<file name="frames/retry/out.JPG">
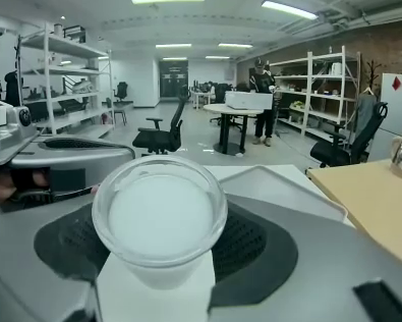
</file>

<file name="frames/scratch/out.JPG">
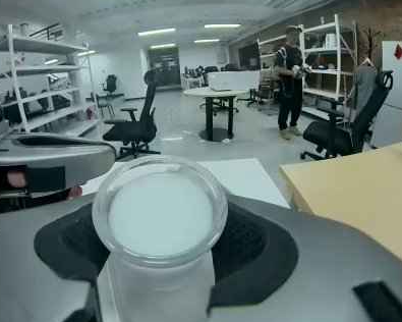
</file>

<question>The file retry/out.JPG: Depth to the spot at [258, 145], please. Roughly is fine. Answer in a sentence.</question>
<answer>The image puts the spot at [258, 145] at a depth of 10 ft.</answer>
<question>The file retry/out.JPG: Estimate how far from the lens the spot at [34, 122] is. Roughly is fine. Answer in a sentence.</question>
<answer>The image puts the spot at [34, 122] at a depth of 5 ft.</answer>
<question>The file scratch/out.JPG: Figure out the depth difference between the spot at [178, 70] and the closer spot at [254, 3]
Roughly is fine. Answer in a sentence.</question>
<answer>Relative to the spot at [254, 3], the spot at [178, 70] is further back by 8 ft.</answer>
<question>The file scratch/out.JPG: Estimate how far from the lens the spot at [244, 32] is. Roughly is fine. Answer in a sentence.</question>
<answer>The distance between the lens and the spot at [244, 32] is 14 ft.</answer>
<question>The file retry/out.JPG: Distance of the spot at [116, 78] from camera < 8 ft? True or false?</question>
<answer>false</answer>
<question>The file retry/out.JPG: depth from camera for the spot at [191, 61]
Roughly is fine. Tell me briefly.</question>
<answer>The spot at [191, 61] sits 17 ft from the camera.</answer>
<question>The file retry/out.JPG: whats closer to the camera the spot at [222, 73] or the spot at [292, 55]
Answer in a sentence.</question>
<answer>Of the spot at [222, 73] and the spot at [292, 55], the lower depth value goes to the spot at [292, 55].</answer>
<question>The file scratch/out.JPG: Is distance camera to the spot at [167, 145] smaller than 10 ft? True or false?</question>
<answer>true</answer>
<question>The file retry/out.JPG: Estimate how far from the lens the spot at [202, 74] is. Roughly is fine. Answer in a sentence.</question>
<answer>The camera is separated from the spot at [202, 74] by 18 ft.</answer>
